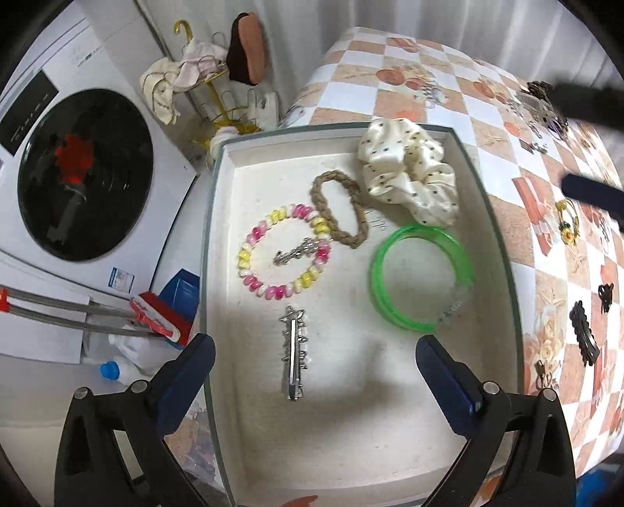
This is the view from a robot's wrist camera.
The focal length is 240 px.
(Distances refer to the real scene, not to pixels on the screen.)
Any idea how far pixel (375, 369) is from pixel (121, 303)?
86.1 cm.
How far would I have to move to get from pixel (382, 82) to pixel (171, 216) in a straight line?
87.9 cm.
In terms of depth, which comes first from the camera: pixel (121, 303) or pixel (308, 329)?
Pixel (308, 329).
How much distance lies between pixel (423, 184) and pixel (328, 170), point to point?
8.2 cm.
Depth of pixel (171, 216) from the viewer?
82.4 cm.
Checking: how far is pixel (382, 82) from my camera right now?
24.4 cm.
